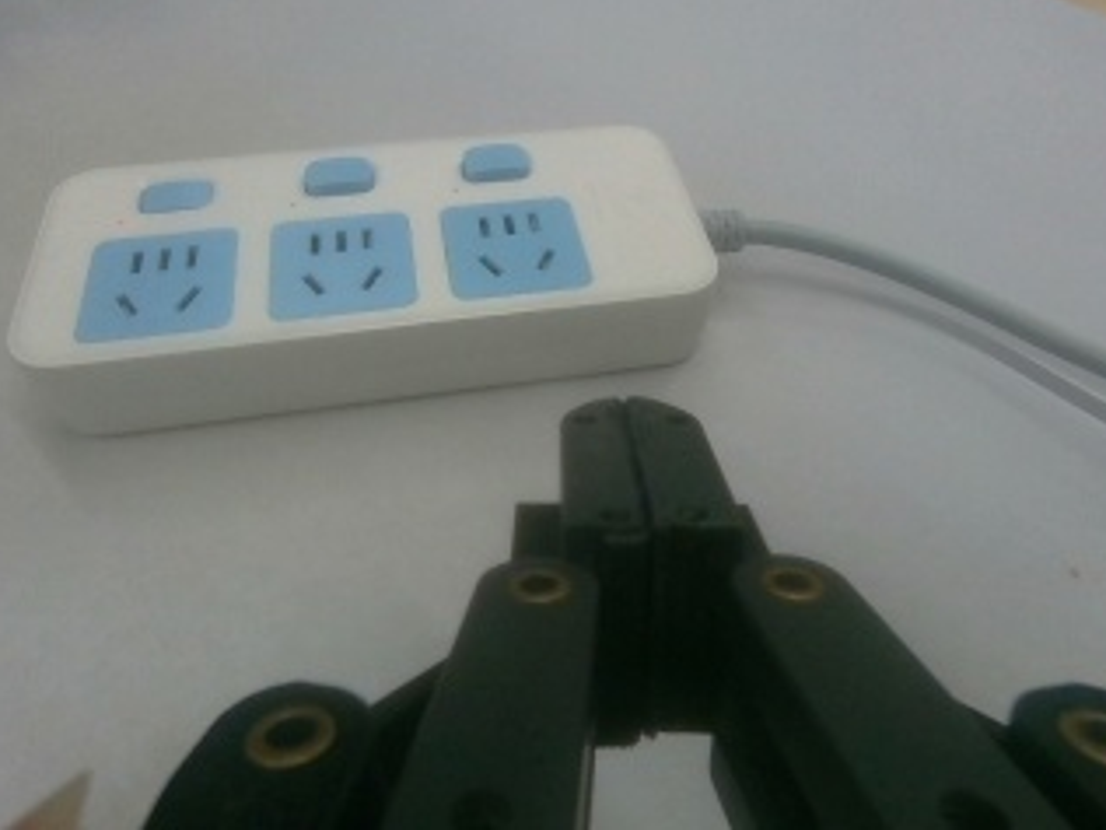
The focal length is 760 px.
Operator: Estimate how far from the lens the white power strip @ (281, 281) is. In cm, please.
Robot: 18.1 centimeters
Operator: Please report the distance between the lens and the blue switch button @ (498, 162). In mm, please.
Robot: 207 millimeters
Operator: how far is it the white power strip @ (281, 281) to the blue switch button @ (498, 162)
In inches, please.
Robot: 2.6 inches
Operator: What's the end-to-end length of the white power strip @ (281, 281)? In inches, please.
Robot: 6.5 inches
